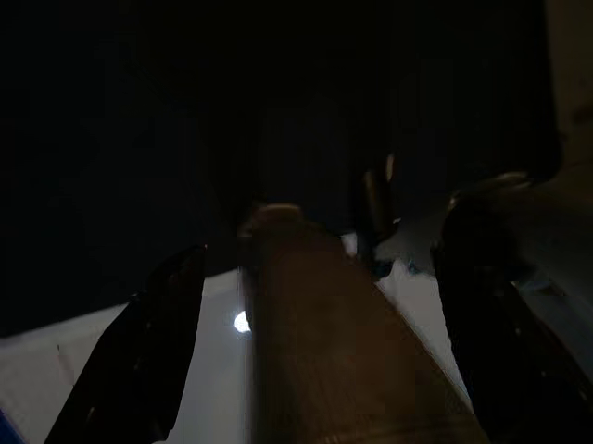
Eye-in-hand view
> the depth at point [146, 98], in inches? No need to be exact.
20 in.
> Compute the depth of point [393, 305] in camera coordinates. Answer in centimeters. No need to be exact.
15 cm.
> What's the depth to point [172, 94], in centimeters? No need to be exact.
51 cm.
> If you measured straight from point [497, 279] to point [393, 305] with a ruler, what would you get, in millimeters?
62 mm.
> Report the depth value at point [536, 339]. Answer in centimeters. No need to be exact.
7 cm.
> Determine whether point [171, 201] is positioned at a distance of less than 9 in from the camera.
No.
